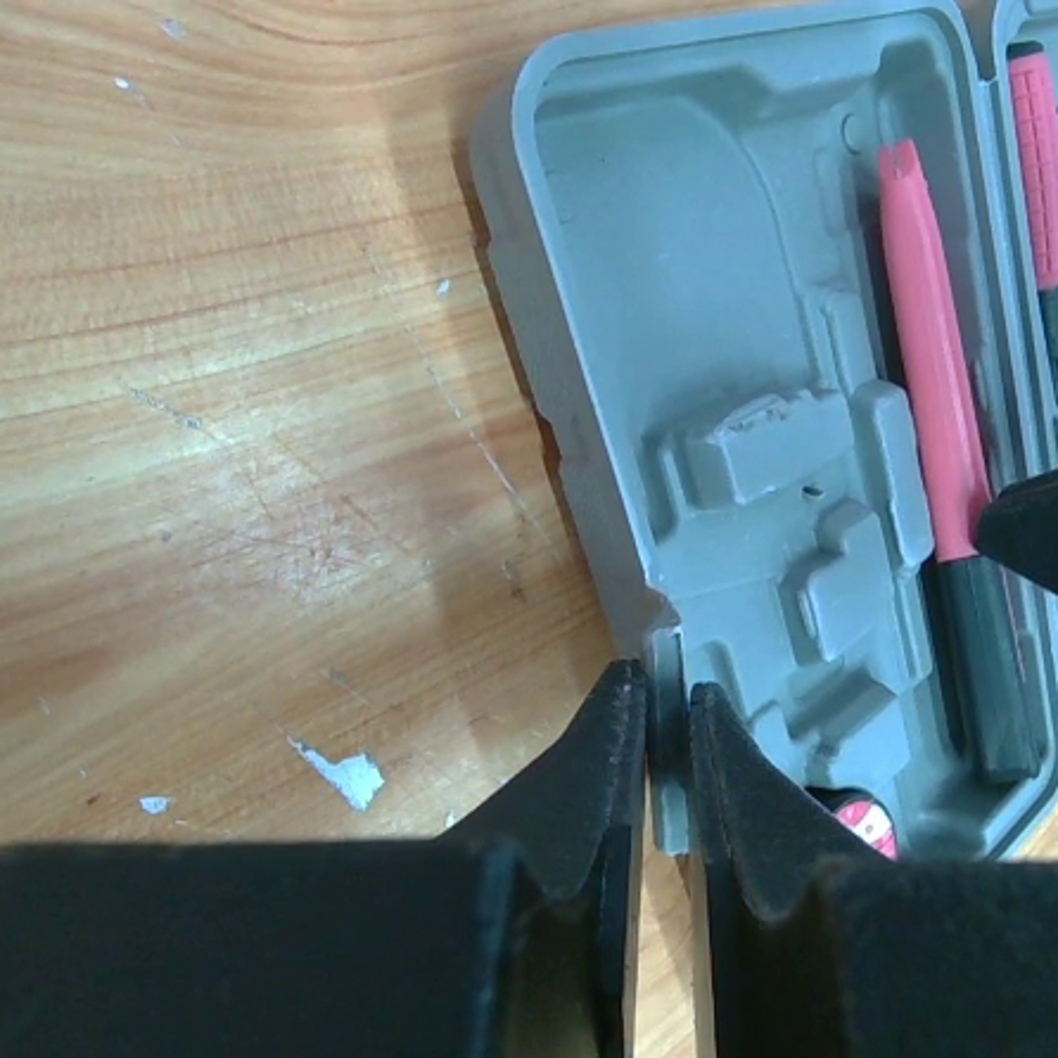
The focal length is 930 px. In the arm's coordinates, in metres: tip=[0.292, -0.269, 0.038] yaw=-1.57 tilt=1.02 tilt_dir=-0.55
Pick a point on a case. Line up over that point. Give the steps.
Case: pixel (674, 176)
Going straight down, the gripper lands at: (562, 668)
Offset right in the picture ~ 0.017 m
Offset up in the picture ~ 0.092 m
Picture right, in the arm's axes = (cos(yaw), sin(yaw)) = (cos(-1.57), sin(-1.57)) = (0.001, -1.000)
Picture up, in the arm's axes = (-sin(yaw), cos(yaw)) = (1.000, 0.001)
Move = offset right * picture right + offset up * picture up = 0.017 * (0.001, -1.000) + 0.092 * (1.000, 0.001) = (0.092, -0.017) m
New position = tip + move = (0.292, -0.269) + (0.092, -0.017) = (0.384, -0.286) m
Distance to move = sqrt(0.092**2 + (-0.017)**2) = 0.094 m
Lined up before moving (within 0.02 m)? 0.094 >= 0.02, so no
